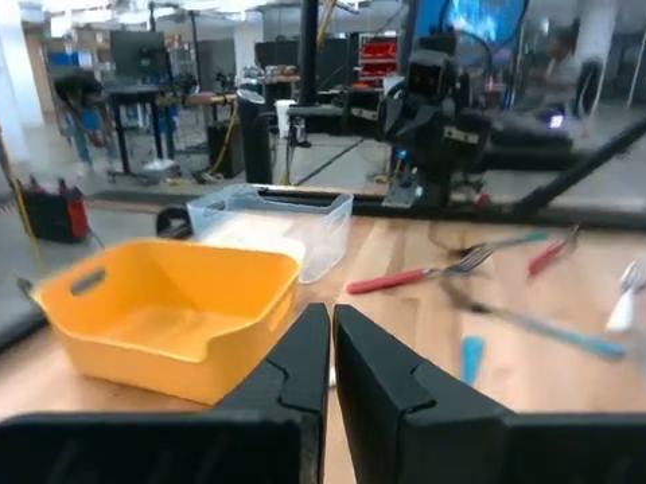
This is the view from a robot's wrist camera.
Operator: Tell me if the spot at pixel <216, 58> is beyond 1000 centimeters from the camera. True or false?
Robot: false
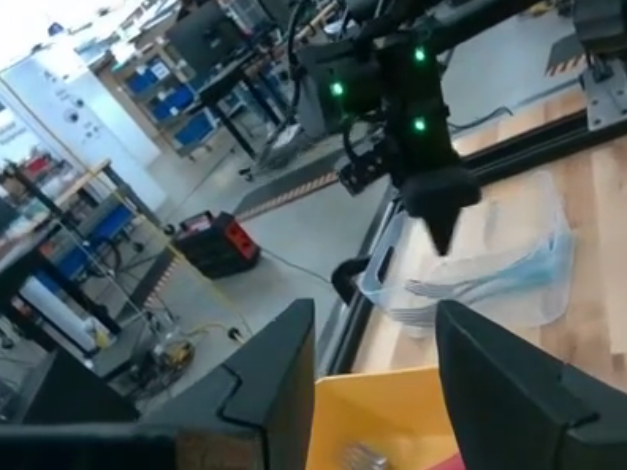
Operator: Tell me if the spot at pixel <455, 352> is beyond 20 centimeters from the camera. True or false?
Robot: false
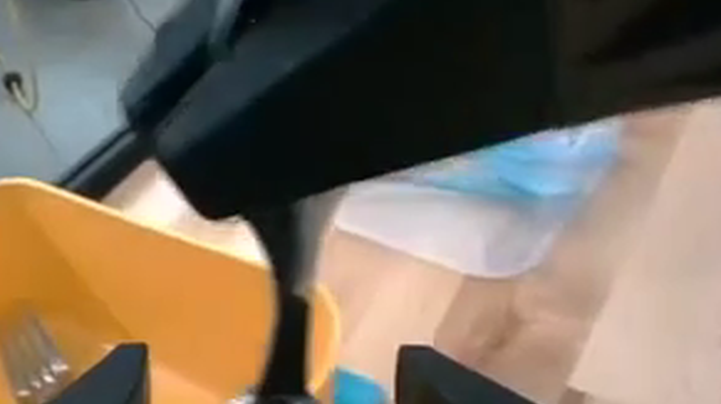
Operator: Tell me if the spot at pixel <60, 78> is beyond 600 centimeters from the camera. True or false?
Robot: false
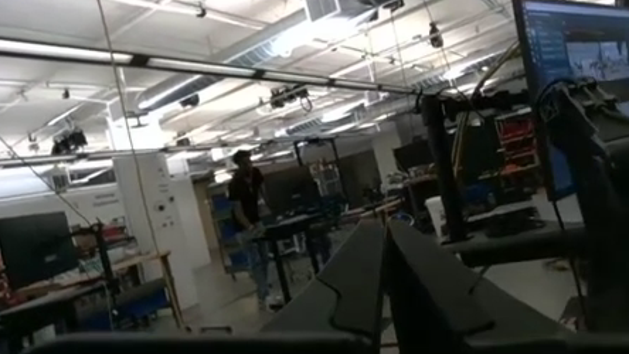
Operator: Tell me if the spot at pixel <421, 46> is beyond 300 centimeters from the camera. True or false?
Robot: true
